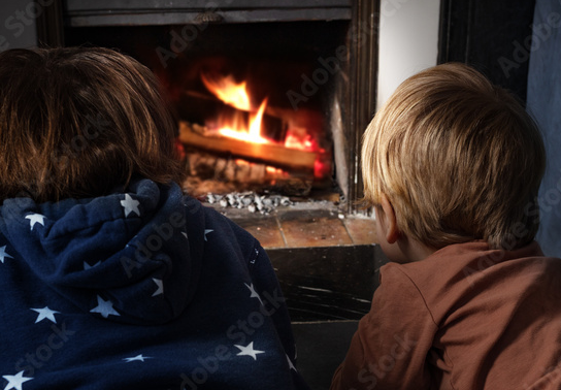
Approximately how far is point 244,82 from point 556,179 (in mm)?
1058

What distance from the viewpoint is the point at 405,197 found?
41.9 inches

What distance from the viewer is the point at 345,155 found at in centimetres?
244

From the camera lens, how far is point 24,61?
35.4 inches

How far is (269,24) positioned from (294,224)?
60 cm

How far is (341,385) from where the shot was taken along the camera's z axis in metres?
1.13

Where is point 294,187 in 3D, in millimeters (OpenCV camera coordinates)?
(44, -24, 2556)

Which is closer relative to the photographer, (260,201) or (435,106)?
(435,106)

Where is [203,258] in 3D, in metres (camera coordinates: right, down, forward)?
(-0.09, 0.07, 0.92)

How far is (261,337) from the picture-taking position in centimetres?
87

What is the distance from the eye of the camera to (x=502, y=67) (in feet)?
6.43

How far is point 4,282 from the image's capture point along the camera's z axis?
2.67 ft

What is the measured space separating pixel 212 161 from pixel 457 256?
1741 millimetres

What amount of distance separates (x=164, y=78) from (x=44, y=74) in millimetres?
1691

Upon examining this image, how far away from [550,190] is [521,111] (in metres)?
0.94

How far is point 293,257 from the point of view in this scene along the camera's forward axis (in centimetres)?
207

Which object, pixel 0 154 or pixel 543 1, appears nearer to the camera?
pixel 0 154

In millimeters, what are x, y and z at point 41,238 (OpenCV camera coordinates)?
(-236, 43, 787)

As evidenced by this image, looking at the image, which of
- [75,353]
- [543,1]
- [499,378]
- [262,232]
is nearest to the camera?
[75,353]

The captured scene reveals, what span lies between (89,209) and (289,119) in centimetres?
189

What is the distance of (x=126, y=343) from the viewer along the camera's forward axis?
805 millimetres

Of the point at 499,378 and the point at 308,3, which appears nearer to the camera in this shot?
the point at 499,378

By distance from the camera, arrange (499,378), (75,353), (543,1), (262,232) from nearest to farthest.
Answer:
(75,353) → (499,378) → (543,1) → (262,232)
